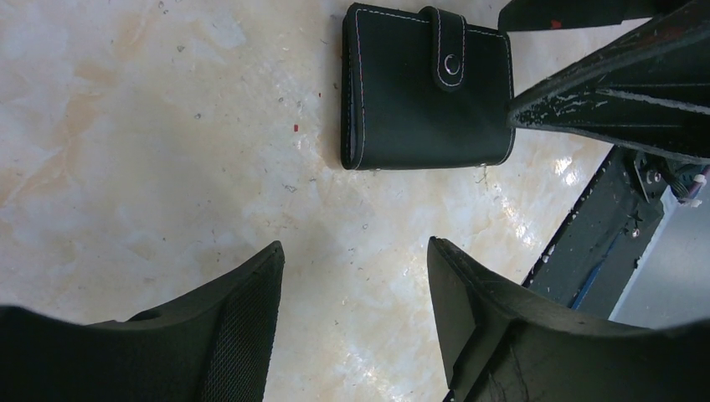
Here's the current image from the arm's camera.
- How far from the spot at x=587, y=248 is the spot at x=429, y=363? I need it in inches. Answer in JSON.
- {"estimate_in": 7.0}
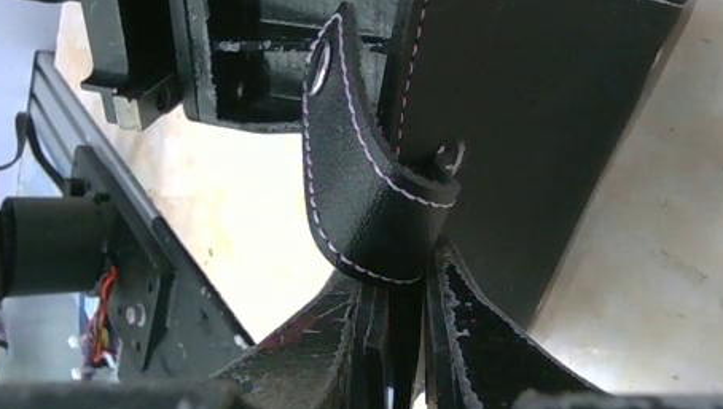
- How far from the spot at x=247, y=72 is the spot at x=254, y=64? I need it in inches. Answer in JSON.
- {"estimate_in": 0.1}
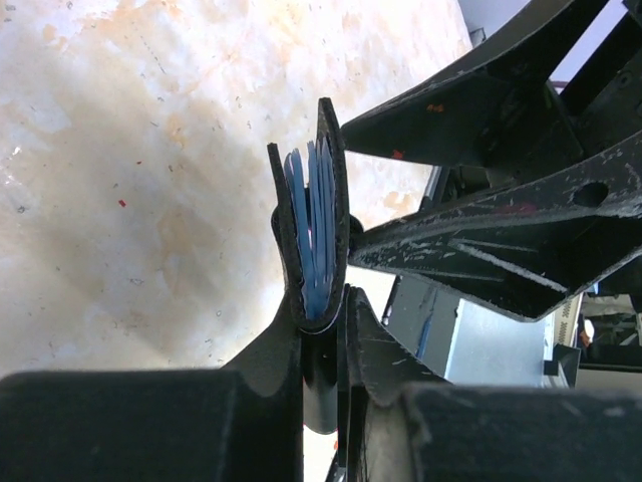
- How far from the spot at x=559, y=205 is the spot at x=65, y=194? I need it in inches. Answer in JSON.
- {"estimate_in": 6.7}
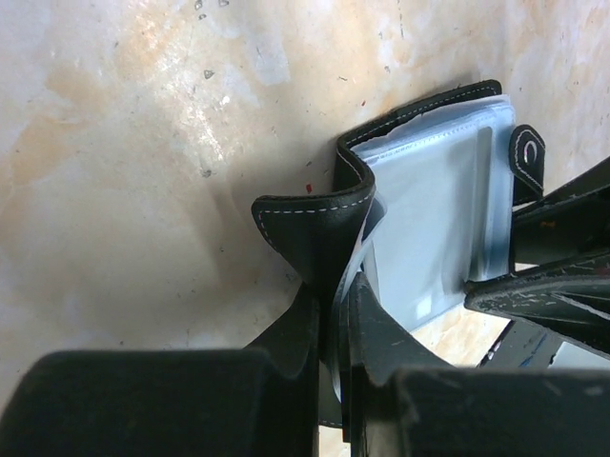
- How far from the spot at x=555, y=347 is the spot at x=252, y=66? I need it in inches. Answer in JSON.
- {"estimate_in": 15.4}
